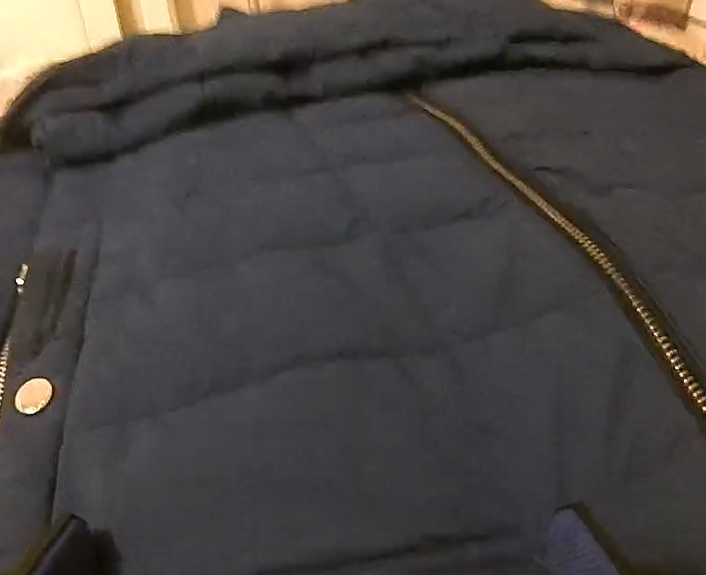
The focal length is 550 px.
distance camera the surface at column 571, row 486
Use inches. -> approx. 4.1 inches
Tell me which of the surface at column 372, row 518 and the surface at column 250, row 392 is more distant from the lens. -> the surface at column 250, row 392
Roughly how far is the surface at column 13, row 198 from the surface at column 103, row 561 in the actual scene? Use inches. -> approx. 8.8 inches
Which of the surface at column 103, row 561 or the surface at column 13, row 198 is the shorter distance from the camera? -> the surface at column 103, row 561
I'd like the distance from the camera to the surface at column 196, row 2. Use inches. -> approx. 43.4 inches
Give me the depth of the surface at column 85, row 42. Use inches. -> approx. 41.2 inches
